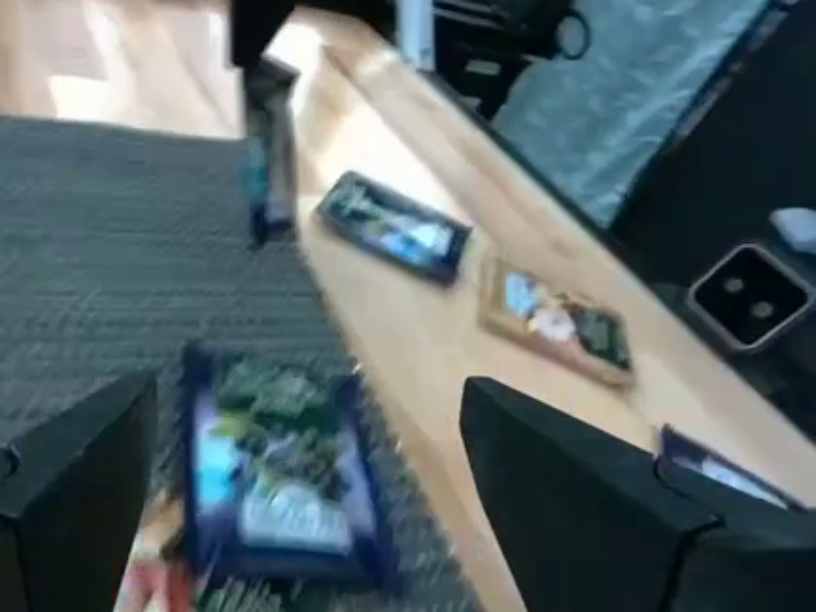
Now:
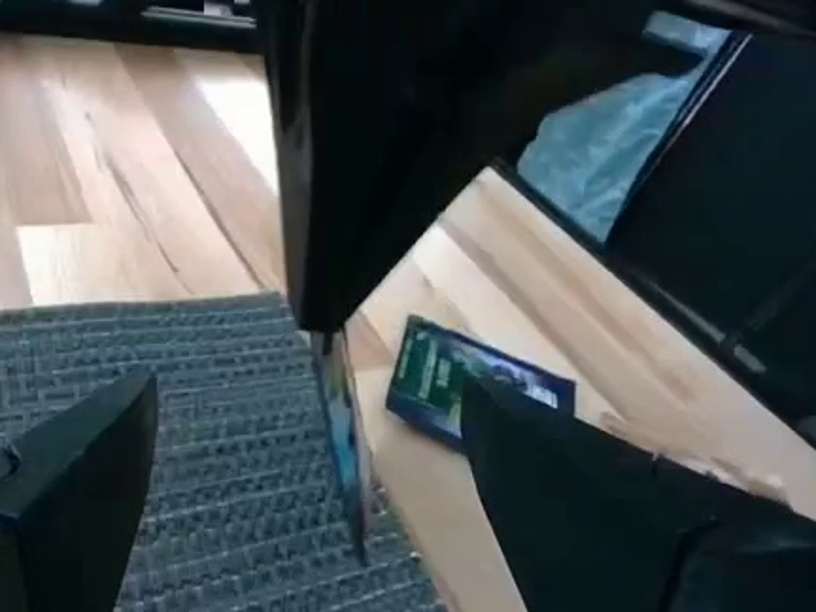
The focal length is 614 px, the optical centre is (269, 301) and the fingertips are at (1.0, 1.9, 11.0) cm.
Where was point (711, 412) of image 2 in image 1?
[582, 266]
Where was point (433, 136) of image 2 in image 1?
out of view
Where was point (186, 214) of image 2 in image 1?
[179, 87]
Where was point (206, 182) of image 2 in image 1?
[201, 72]
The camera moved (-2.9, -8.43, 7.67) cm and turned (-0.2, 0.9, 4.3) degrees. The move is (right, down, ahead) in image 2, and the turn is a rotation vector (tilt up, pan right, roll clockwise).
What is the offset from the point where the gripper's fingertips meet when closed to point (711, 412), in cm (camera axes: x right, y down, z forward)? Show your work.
Same point in image 1: (582, 266)
Lens distortion: small
With the camera's turn undone = (582, 266) rotated by (0.2, -0.9, -4.3) degrees = (566, 241)
Shift in y = 241 − 412 = -171 px
Pixels from centre = 241 − 301 = -60 px
Depth = (focal length × move down − pixels from centre × move ahead) / shift = (614 × (-8.43) − (-60) × 7.67) / (-171) = (-5176.02 − (-460.2)) / (-171) = -4715.82 / (-171) = 27.6 cm
Right of the camera ≈ 20.1 cm
Down from the camera ≈ 5.1 cm
Offset = (right, down, depth) − fingertips = (20.1, 5.1, 27.6) − (1.0, 1.9, 11.0) = (19.1, 3.2, 16.6) cm
Between the fingers? no
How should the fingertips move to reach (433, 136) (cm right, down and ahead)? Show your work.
Same point in image 1: out of view, so can't triangulate
Estimated depth ≈ 10.2 cm
Right of the camera = (x − centre x) × depth / focal length = (433 − 269) × 10.2 / 614 = 2.7 cm
Down from the camera = (y − centre y) × depth / focal length = (136 − 301) × 10.2 / 614 = -2.7 cm
Offset = (right, down, depth) − fingertips = (2.7, -2.7, 10.2) − (1.0, 1.9, 11.0) = (1.7, -4.6, -0.8) cm
Between the fingers? no
